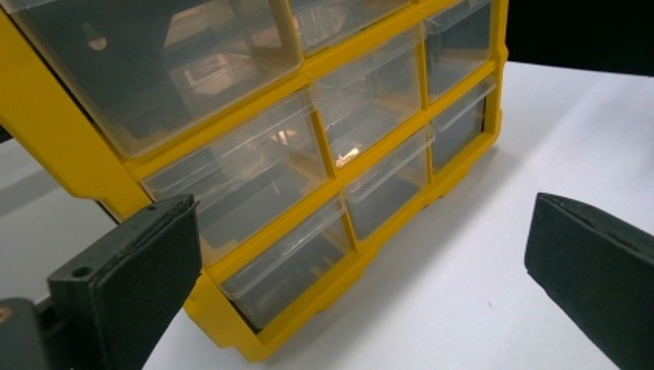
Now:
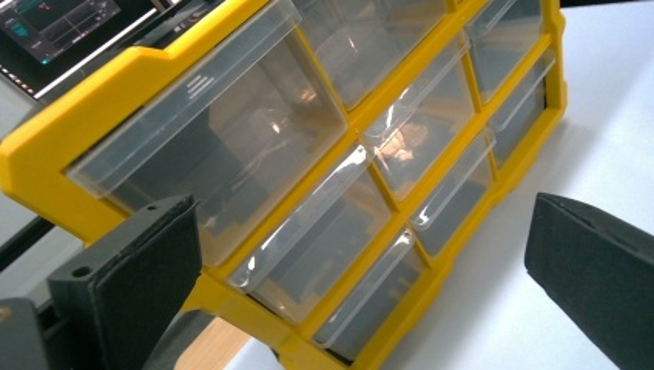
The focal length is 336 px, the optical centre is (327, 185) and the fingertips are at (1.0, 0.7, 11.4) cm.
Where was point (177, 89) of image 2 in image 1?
out of view
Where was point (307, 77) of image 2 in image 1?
[272, 11]
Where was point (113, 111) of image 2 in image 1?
out of view
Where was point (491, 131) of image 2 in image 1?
[432, 129]
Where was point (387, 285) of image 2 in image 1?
[310, 261]
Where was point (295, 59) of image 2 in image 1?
out of view
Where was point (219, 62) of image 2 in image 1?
out of view
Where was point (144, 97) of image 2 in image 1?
out of view
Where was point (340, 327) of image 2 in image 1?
[253, 280]
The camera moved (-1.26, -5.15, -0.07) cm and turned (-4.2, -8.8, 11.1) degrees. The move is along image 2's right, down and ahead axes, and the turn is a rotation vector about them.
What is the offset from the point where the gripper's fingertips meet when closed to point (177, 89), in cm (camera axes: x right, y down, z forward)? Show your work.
In image 1: out of view, so can't triangulate
Estimated depth ≈ 13.5 cm
Right of the camera = (x − centre x) × depth / focal length = (177 − 327) × 13.5 / 336 = -6.0 cm
Down from the camera = (y − centre y) × depth / focal length = (89 − 185) × 13.5 / 336 = -3.9 cm
From the fingertips = (right, down, depth) − fingertips = (-6.0, -3.9, 13.5) − (1.0, 0.7, 11.4) = (-7.0, -4.6, 2.1) cm
Would the fingertips close on that exact spot? no
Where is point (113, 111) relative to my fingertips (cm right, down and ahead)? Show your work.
In image 1: out of view, so can't triangulate
Estimated depth ≈ 12.7 cm
Right of the camera = (x − centre x) × depth / focal length = (113 − 327) × 12.7 / 336 = -8.1 cm
Down from the camera = (y − centre y) × depth / focal length = (111 − 185) × 12.7 / 336 = -2.8 cm
From the fingertips = (right, down, depth) − fingertips = (-8.1, -2.8, 12.7) − (1.0, 0.7, 11.4) = (-9.1, -3.5, 1.3) cm
Would the fingertips close on that exact spot? no
